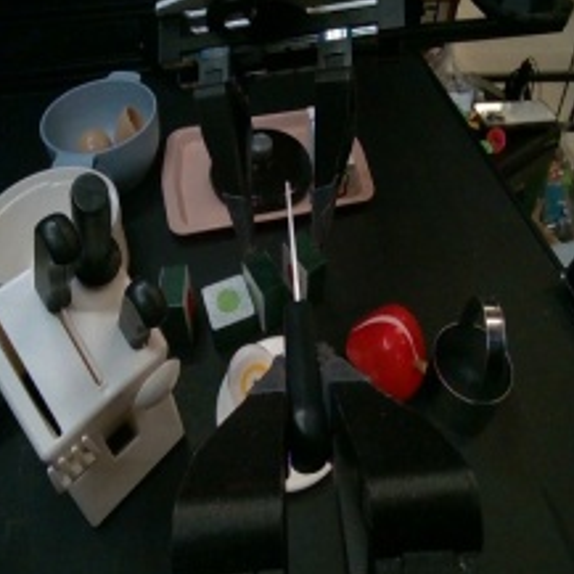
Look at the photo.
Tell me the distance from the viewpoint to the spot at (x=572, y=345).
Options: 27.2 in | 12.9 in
12.9 in
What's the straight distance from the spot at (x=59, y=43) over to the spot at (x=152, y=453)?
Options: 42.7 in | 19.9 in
19.9 in
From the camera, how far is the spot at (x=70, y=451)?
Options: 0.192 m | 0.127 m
0.192 m
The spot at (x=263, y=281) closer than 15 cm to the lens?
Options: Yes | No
No
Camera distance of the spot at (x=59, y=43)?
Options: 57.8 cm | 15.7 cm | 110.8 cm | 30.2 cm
57.8 cm
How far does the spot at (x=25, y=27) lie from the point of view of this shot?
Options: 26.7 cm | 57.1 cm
57.1 cm
